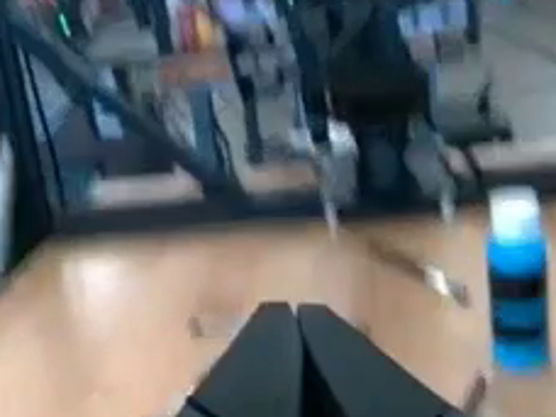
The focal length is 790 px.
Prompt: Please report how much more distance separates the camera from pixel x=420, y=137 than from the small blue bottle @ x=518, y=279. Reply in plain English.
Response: From the viewpoint, pixel x=420, y=137 is farther than the small blue bottle @ x=518, y=279 by approximately 302 mm.

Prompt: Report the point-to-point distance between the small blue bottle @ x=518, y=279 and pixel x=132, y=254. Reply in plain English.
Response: Between the small blue bottle @ x=518, y=279 and pixel x=132, y=254, the distance is 398 mm.

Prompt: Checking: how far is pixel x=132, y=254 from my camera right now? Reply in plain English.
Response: Pixel x=132, y=254 has a depth from the camera of 748 mm.

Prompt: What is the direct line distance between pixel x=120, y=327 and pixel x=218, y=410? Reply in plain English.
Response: Taking depth into account, pixel x=120, y=327 and pixel x=218, y=410 are 542 mm apart.

